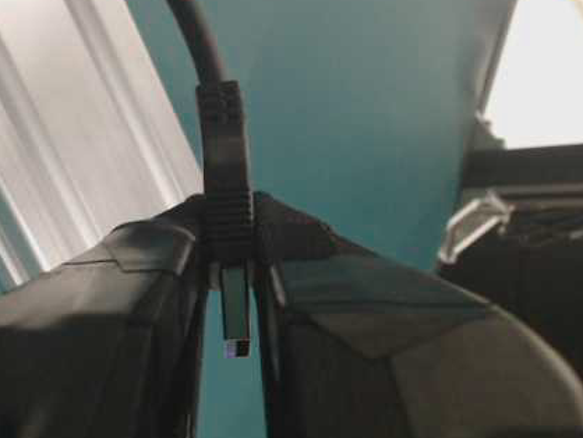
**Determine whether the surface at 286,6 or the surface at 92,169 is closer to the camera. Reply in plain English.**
Looks like the surface at 92,169.

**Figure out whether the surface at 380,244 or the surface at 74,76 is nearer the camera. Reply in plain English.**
The surface at 74,76 is closer.

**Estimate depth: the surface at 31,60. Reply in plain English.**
That's 224 mm.

